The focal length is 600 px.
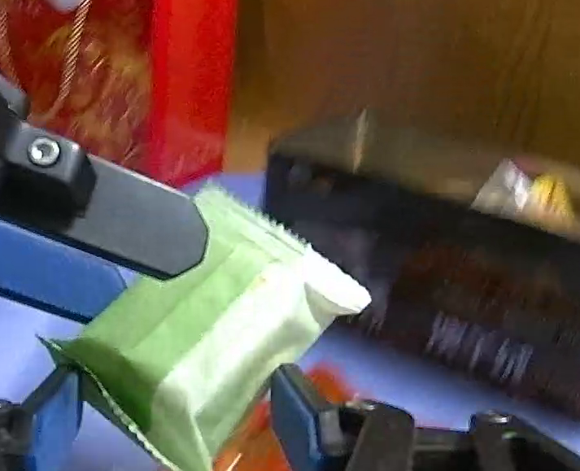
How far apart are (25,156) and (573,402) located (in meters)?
0.233

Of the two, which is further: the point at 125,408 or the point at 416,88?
the point at 416,88

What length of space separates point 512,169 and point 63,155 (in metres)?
0.268

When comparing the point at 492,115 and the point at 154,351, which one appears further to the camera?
the point at 492,115

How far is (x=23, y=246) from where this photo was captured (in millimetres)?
164

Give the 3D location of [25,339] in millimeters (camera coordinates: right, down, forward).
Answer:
(-116, 47, 248)

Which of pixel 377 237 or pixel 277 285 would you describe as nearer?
pixel 277 285

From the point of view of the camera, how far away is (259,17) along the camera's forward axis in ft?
1.528

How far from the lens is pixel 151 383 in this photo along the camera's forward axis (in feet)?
0.410

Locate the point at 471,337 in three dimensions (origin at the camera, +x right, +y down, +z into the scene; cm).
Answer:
(8.0, 4.4, 25.4)

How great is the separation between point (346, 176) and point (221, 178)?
0.216 m

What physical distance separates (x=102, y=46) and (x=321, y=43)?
16.7 cm

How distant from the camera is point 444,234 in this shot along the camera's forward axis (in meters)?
0.249

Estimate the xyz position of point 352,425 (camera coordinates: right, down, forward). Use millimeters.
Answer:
(11, 31, 97)

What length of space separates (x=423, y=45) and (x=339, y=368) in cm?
25.7

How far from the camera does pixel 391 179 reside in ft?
0.841

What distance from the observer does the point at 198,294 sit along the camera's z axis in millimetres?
135

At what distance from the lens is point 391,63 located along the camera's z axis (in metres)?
0.430

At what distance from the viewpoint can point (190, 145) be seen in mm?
443

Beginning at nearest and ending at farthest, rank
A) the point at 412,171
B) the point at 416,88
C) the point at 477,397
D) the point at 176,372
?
the point at 176,372 → the point at 477,397 → the point at 412,171 → the point at 416,88

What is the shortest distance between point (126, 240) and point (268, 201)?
0.163m

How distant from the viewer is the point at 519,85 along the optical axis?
0.391m

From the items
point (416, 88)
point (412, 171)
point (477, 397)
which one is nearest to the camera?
point (477, 397)
